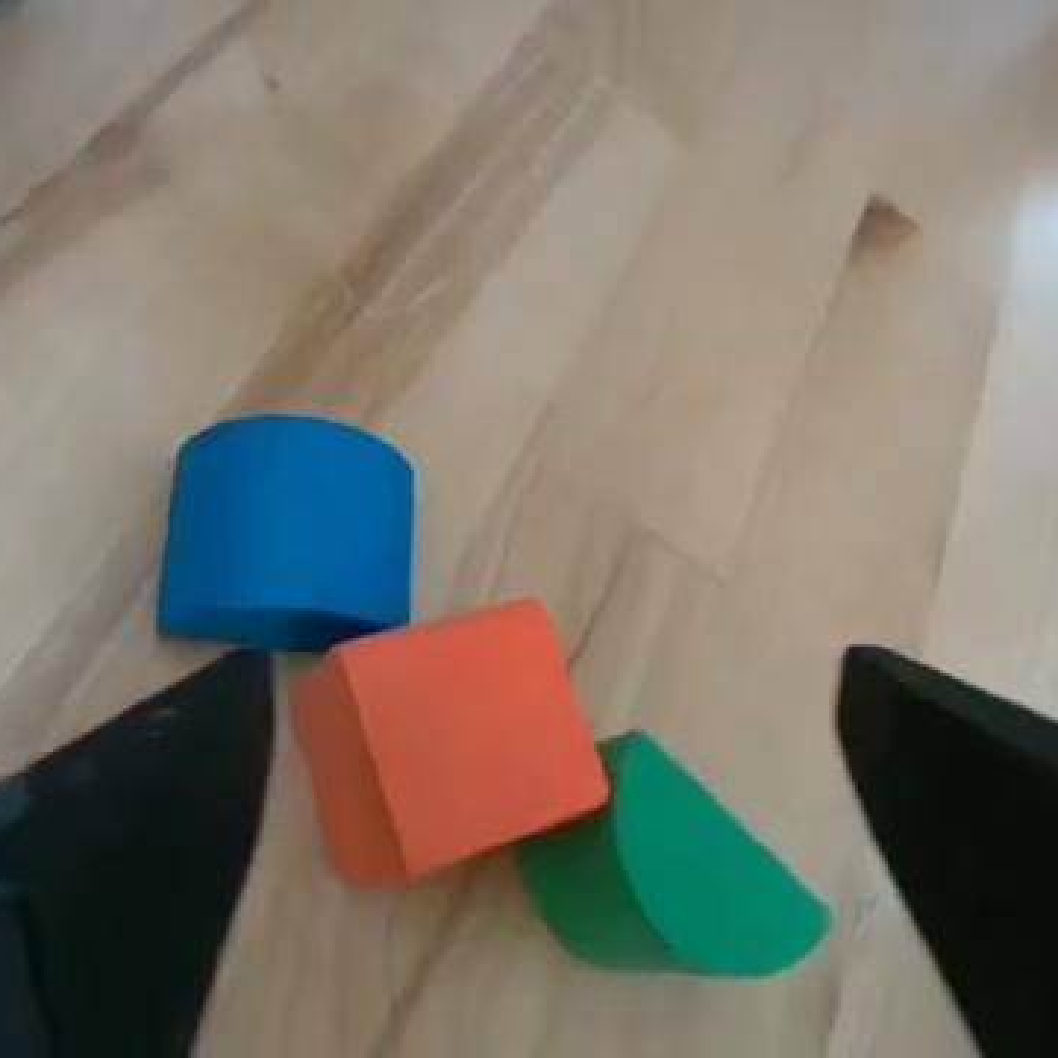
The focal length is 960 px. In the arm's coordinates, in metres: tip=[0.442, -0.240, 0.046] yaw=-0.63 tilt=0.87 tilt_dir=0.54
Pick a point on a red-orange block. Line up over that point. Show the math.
Red-orange block: pixel (445, 739)
Where the gripper would land: (498, 727)
Offset right in the image ≈ -0.007 m
Offset up in the image ≈ -0.002 m
Image right, in the arm's axes = (cos(yaw), sin(yaw)) = (cos(-0.63), sin(-0.63)) = (0.808, -0.589)
Image up, in the arm's axes = (-sin(yaw), cos(yaw)) = (0.589, 0.808)
Move = offset right · image right + offset up · image up = -0.007 · (0.808, -0.589) + (-0.002) · (0.589, 0.808) = (-0.007, 0.003) m
Goal = tip + move = (0.442, -0.240) + (-0.007, 0.003) = (0.435, -0.237) m
Distance to move = √((-0.007)² + 0.003²) = 0.008 m
Lined up to begin with (within 0.02 m)? 0.008 < 0.02, so yes
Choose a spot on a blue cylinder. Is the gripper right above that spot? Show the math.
Blue cylinder: pixel (283, 527)
Where the gripper would land: (498, 727)
Offset right in the image ≈ -0.027 m
Offset up in the image ≈ 0.027 m
Image right, in the arm's axes = (cos(yaw), sin(yaw)) = (cos(-0.63), sin(-0.63)) = (0.808, -0.589)
Image up, in the arm's axes = (-sin(yaw), cos(yaw)) = (0.589, 0.808)
Move = offset right · image right + offset up · image up = -0.027 · (0.808, -0.589) + 0.027 · (0.589, 0.808) = (-0.006, 0.038) m
Goal = tip + move = (0.442, -0.240) + (-0.006, 0.038) = (0.436, -0.202) m
Distance to move = √((-0.006)² + 0.038²) = 0.038 m
Lined up (within 0.02 m)? 0.038 ≥ 0.02, so no
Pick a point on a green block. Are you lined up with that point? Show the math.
Green block: pixel (671, 868)
Where the gripper would land: (498, 727)
Offset right in the image ≈ 0.024 m
Offset up in the image ≈ -0.016 m
Image right, in the arm's axes = (cos(yaw), sin(yaw)) = (cos(-0.63), sin(-0.63)) = (0.808, -0.589)
Image up, in the arm's axes = (-sin(yaw), cos(yaw)) = (0.589, 0.808)
Move = offset right · image right + offset up · image up = 0.024 · (0.808, -0.589) + (-0.016) · (0.589, 0.808) = (0.010, -0.027) m
Goal = tip + move = (0.442, -0.240) + (0.010, -0.027) = (0.452, -0.267) m
Distance to move = √(0.010² + (-0.027)²) = 0.029 m
Lined up (within 0.02 m)? 0.029 ≥ 0.02, so no
